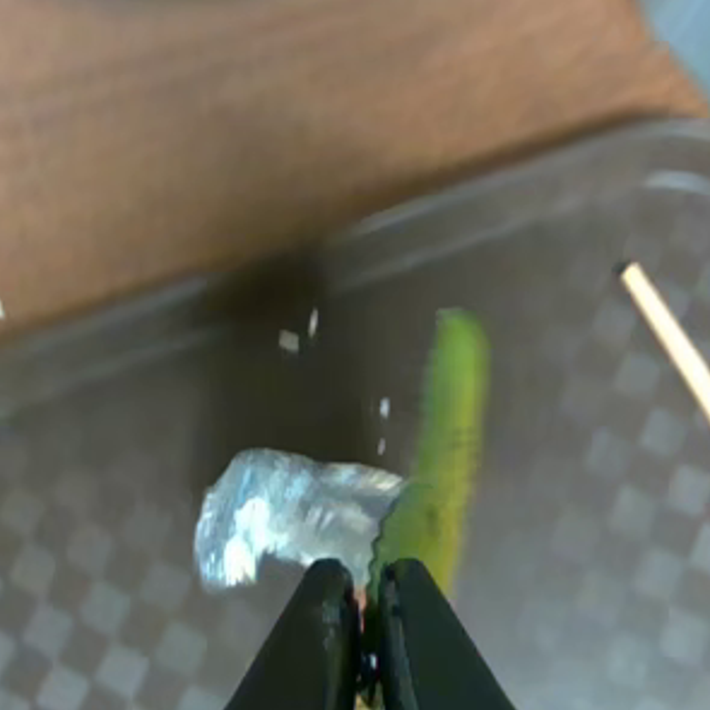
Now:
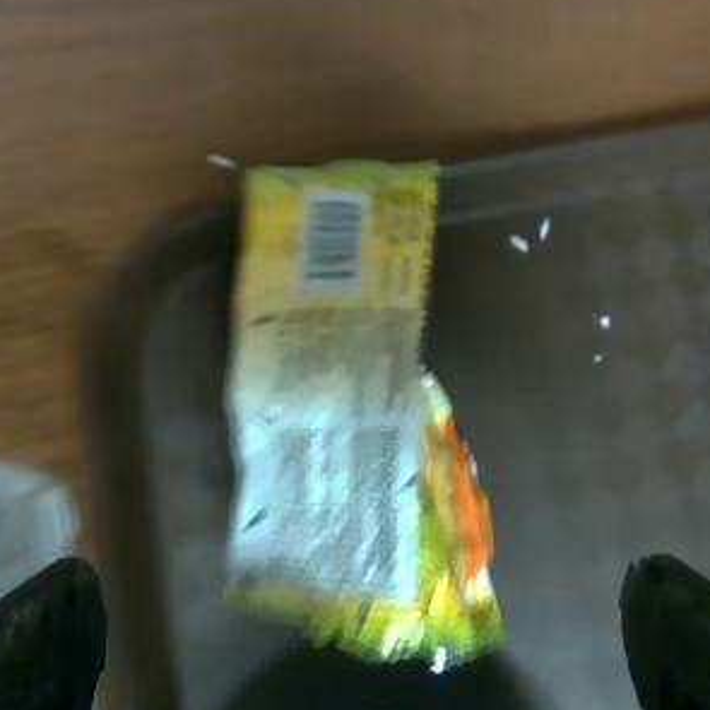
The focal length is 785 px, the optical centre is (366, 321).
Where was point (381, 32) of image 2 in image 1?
[141, 152]
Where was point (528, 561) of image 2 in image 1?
hidden
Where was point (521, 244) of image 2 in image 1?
[294, 341]
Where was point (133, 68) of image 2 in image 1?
out of view
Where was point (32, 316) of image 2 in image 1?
out of view
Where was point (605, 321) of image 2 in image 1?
[386, 405]
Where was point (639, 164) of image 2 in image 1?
[403, 241]
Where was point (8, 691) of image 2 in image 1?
on the gripper
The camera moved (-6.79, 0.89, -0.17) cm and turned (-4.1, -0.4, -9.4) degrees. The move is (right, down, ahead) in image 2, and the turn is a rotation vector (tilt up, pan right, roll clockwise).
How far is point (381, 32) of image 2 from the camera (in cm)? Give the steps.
Match in image 1: (141, 152)
Lens distortion: small
Without the rotation = (141, 152) rotated by (4.1, 0.4, 9.4) degrees = (178, 58)
Parallax in x = 178 - 381 = -203 px
Pixels from centre = 178 - 366 = -188 px
Depth = (focal length * move right - pixels from centre * move ahead) / parallax = (785 * (-6.79) - (-188) * (-0.17)) / (-203) = (-5330.15 - 31.96) / (-203) = -5362.11 / (-203) = 26.4 cm
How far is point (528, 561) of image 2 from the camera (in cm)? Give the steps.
Match in image 1: hidden, so can't triangulate
Depth ≈ 22.4 cm
